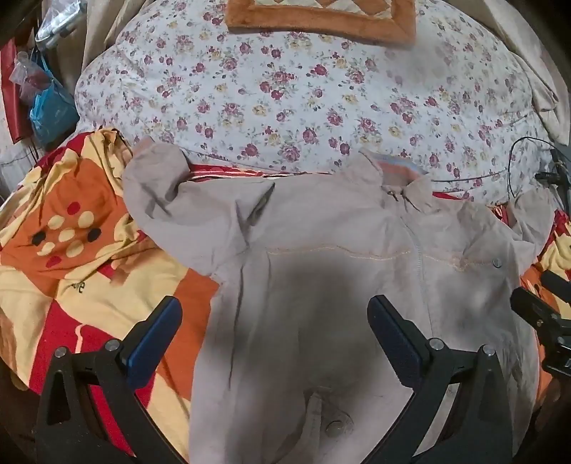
The spot at (333, 303) is at a depth of one hundred ninety-three millimetres.
Of the spot at (171, 322) and the spot at (455, 210), the shallower in depth is the spot at (171, 322).
The camera sees the spot at (214, 203) at a depth of two hundred eighty-four millimetres.
The distance from the camera to the spot at (302, 242) exceeds that to the spot at (201, 399) by one hundred eighteen millimetres.
From the spot at (455, 210) to the spot at (201, 399) it is four hundred sixty-four millimetres.
From the lens, the spot at (324, 122) is about three hundred fifty-five millimetres away.
The straight-line distance between the spot at (214, 203) and the spot at (302, 242) is one hundred twenty-seven millimetres.
